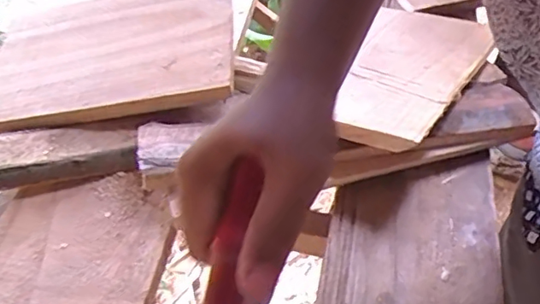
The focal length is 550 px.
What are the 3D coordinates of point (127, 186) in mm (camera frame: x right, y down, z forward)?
(-146, 35, 565)

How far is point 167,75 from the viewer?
593 mm

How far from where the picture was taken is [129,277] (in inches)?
19.16

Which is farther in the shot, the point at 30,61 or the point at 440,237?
the point at 30,61

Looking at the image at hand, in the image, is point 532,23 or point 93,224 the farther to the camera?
point 93,224

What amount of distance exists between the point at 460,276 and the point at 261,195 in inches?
11.69

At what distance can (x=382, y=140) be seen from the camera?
1.674 feet

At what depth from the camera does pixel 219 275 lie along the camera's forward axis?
0.859 ft

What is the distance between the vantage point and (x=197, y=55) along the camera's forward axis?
0.614 metres

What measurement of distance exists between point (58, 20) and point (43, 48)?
0.051 m

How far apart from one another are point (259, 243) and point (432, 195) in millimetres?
350

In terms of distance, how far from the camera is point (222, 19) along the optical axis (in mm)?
644

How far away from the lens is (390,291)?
0.480 m

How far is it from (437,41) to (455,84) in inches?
4.49

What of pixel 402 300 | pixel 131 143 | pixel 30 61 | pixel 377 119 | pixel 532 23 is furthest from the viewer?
pixel 30 61

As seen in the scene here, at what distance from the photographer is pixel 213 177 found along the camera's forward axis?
10.71 inches

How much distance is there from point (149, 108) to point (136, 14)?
15.8cm

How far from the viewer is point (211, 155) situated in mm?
274

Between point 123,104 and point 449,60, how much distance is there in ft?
1.210

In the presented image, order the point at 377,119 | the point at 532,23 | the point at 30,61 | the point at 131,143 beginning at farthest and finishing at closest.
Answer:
the point at 30,61 > the point at 131,143 > the point at 377,119 > the point at 532,23

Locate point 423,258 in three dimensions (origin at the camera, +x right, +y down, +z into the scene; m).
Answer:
(0.139, 0.096, 0.505)

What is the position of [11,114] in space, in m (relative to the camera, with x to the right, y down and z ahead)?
(-0.289, -0.042, 0.609)

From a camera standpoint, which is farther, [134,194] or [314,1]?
[134,194]
